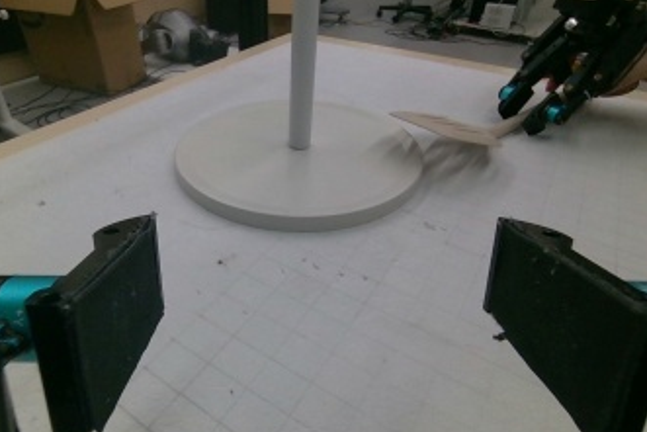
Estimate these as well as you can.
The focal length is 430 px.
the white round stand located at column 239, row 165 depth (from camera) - 0.339 m
